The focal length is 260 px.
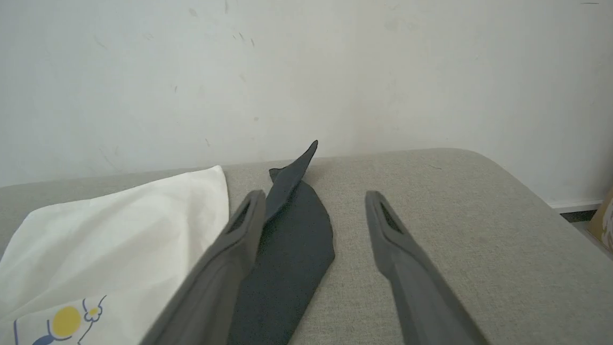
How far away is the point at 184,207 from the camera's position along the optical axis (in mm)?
369

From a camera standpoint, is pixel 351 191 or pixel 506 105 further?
pixel 506 105

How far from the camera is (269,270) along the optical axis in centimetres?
26.6

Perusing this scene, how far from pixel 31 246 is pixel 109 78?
36.7 centimetres

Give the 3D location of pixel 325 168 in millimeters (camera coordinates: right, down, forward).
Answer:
(31, -6, 445)

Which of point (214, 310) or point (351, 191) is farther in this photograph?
point (351, 191)

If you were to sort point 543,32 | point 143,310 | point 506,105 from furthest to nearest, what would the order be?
point 506,105 → point 543,32 → point 143,310

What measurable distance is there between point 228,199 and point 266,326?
19.8cm

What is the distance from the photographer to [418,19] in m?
0.48

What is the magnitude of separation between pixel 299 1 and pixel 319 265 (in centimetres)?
45.2

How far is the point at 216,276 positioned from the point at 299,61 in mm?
514

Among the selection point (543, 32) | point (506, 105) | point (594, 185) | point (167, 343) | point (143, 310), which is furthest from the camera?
point (594, 185)

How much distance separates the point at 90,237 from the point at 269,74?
398 mm

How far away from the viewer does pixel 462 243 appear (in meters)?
0.28

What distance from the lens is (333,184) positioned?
39.6cm

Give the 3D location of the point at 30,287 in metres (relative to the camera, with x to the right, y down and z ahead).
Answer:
(-0.281, 0.117, 0.265)

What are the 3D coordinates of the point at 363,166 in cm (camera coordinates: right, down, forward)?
(9.5, -1.1, 44.3)

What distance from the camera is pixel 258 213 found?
10.0cm

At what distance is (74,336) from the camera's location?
22.5cm

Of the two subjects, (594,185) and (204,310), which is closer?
(204,310)

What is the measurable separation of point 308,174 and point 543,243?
1.018 ft

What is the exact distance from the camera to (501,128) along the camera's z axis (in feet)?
1.94

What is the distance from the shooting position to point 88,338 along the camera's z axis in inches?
8.92
